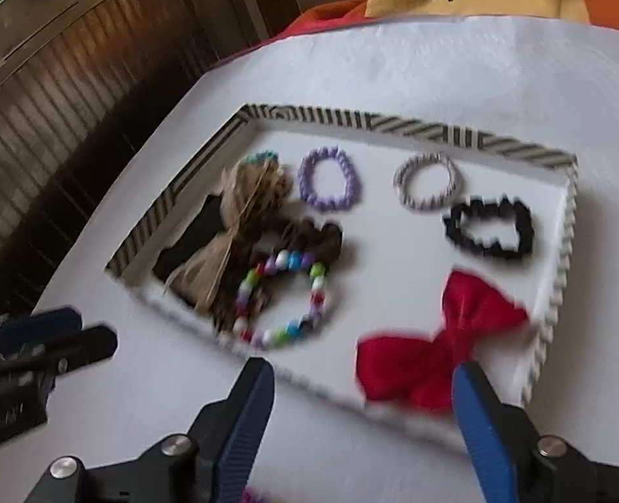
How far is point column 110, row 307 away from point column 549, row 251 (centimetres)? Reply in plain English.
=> I get 36.9 cm.
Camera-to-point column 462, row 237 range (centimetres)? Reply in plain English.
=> Depth: 25.9 cm.
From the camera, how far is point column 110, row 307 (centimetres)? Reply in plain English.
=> Maybe 33.6 cm.
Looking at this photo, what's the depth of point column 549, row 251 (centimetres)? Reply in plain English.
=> Point column 549, row 251 sits about 24.4 cm away.
